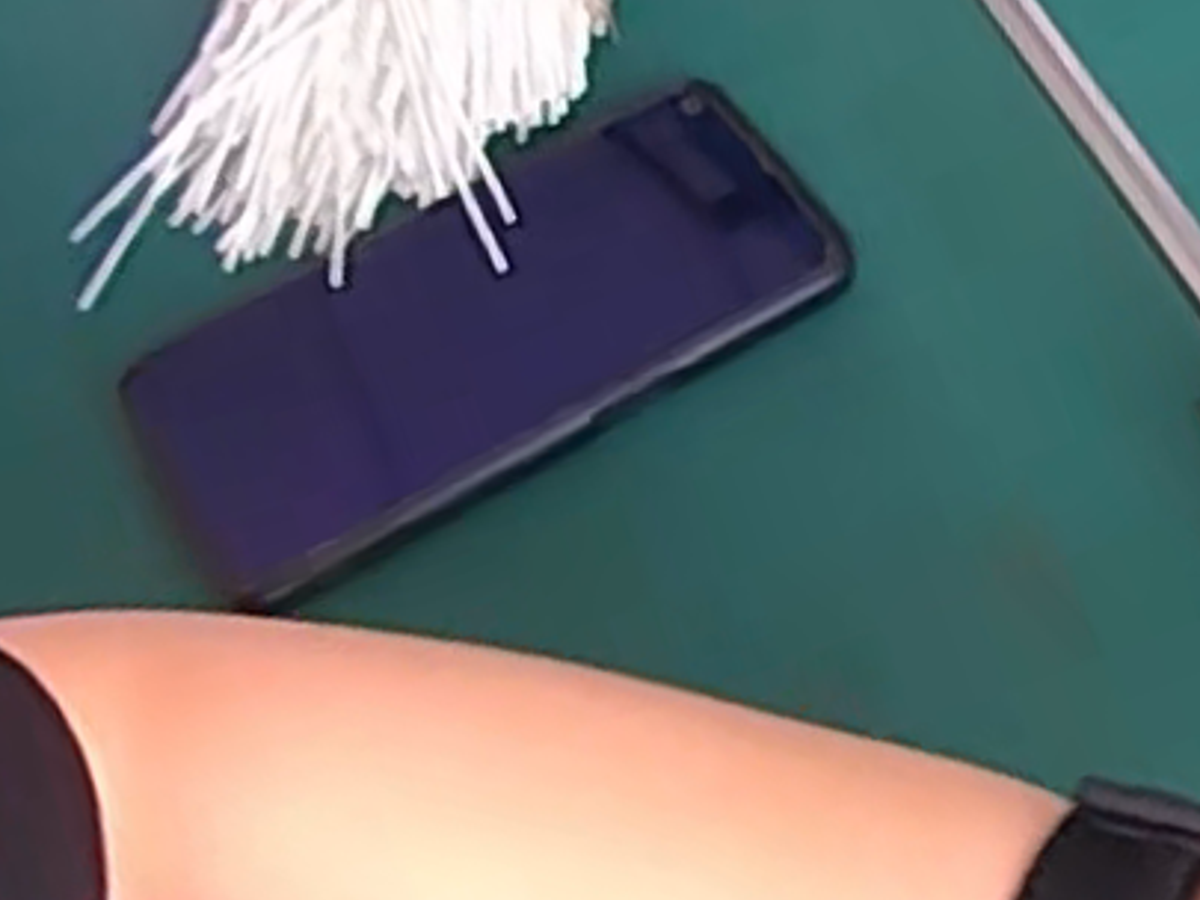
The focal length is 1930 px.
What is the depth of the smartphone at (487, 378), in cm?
45.9
